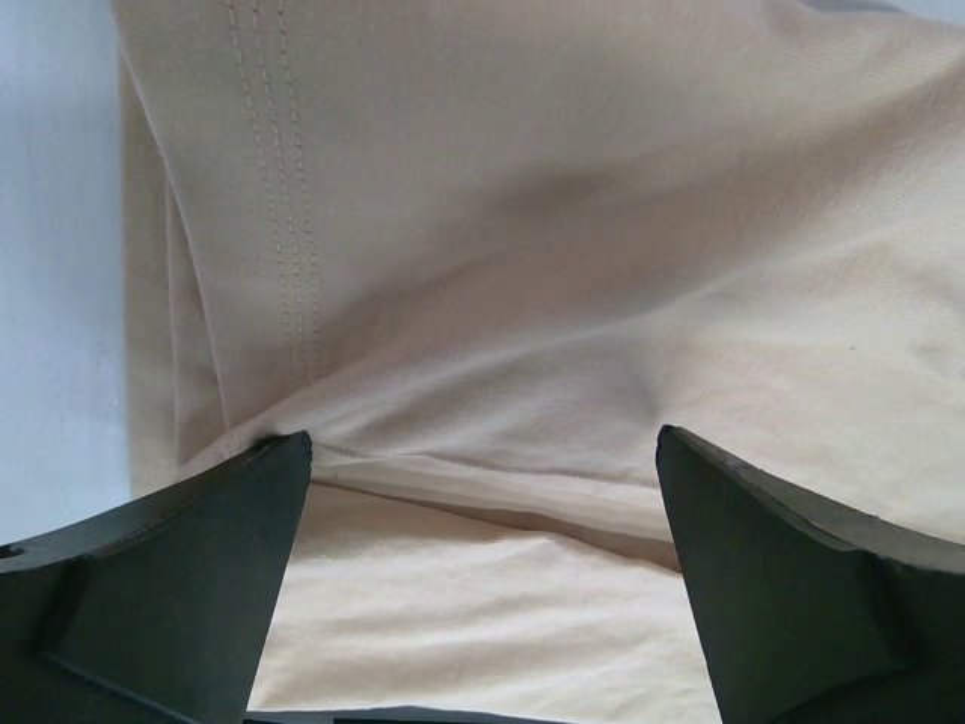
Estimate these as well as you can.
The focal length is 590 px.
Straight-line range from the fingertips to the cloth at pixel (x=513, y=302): 40mm.
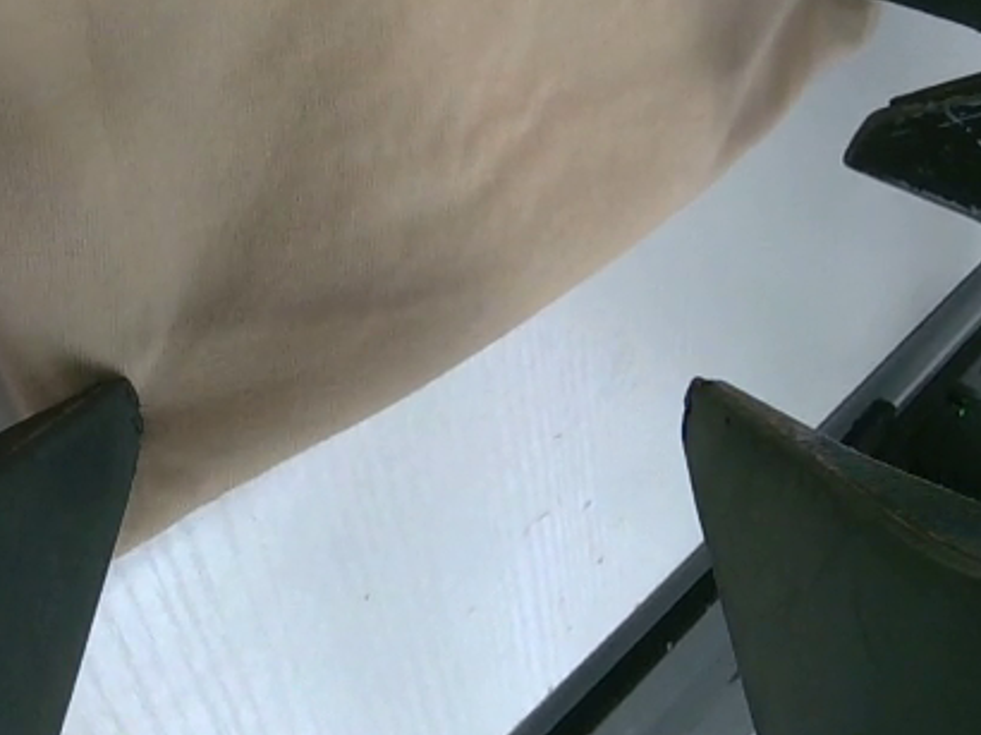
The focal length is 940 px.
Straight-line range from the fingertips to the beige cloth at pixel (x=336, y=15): 65mm.
